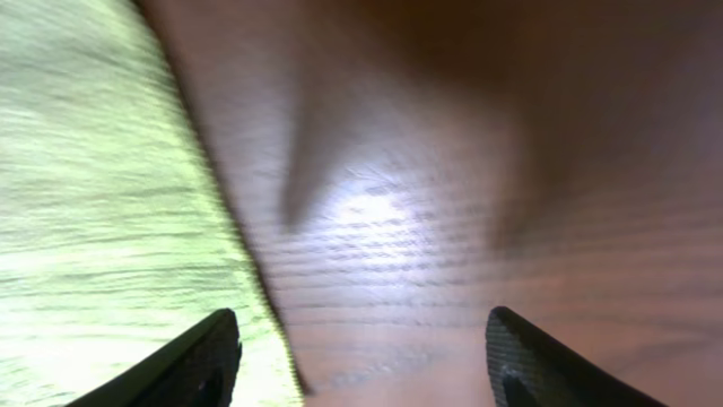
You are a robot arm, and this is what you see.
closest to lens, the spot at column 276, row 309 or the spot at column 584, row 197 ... spot at column 584, row 197
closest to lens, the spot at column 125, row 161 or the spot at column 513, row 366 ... spot at column 513, row 366
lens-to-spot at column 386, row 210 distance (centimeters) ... 10.3
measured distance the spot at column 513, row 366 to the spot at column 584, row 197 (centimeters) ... 4.6
